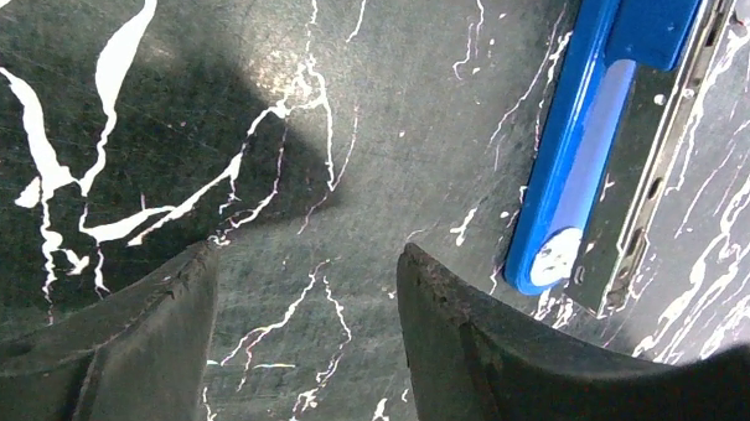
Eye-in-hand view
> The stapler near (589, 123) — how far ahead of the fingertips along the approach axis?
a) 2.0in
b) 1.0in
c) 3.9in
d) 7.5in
a)
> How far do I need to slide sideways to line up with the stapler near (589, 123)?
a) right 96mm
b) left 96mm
a)
